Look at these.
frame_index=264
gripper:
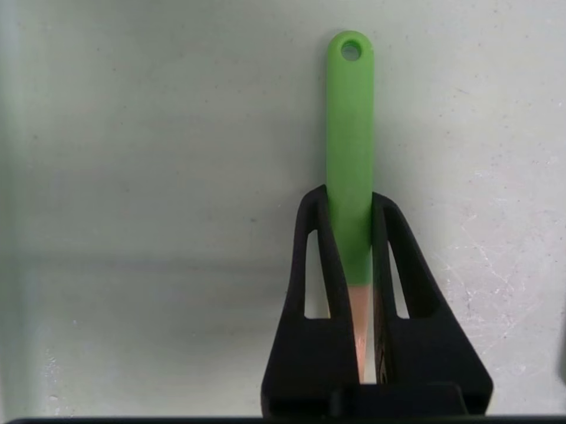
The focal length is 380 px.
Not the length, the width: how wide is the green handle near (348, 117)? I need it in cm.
1.4 cm
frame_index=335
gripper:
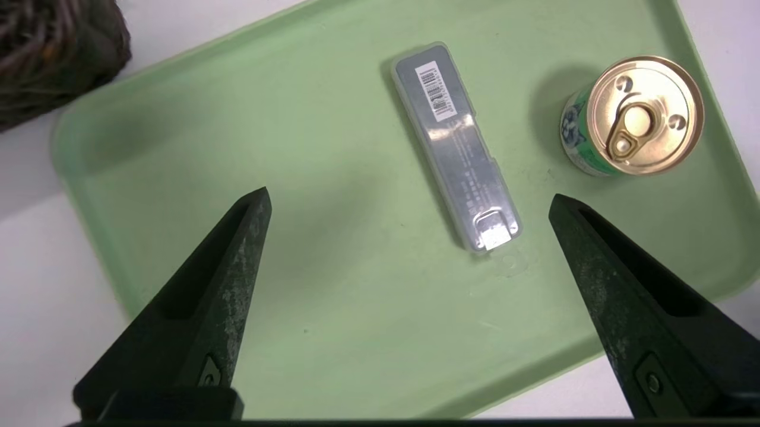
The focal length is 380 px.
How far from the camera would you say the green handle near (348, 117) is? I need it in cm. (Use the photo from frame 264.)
11.1 cm
